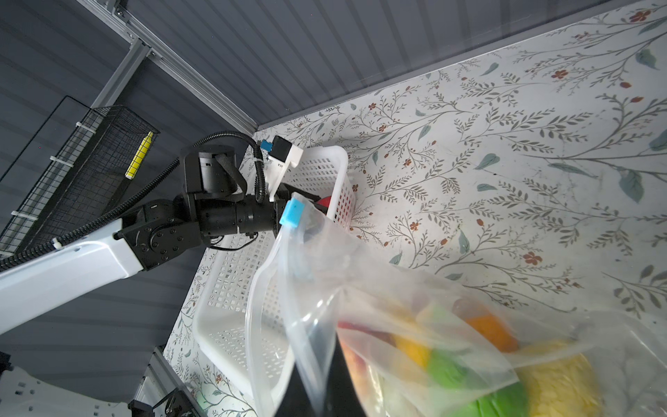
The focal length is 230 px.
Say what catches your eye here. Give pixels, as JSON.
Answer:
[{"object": "zipper", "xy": [248, 325]}, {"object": "zip-top bag", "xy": [397, 288]}]

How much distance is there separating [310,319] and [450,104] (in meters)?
0.45

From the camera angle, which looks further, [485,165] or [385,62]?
[385,62]

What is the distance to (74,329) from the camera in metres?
0.56

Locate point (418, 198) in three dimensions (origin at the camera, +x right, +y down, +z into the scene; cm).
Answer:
(15.5, -0.6, 37.5)

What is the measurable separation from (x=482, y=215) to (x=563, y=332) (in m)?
0.13

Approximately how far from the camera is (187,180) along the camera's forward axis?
0.993ft

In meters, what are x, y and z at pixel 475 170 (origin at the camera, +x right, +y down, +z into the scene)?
(0.223, -0.043, 0.339)

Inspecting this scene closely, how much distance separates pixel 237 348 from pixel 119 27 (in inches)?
31.10

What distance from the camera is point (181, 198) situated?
33.3cm

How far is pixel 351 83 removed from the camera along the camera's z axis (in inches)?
23.93

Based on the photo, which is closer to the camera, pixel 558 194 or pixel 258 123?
pixel 558 194

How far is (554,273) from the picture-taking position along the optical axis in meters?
0.25

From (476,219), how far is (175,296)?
814 millimetres

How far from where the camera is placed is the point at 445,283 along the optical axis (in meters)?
0.30

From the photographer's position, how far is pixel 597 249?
0.24m

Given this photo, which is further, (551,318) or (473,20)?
(473,20)

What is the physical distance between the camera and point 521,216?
28.5 centimetres
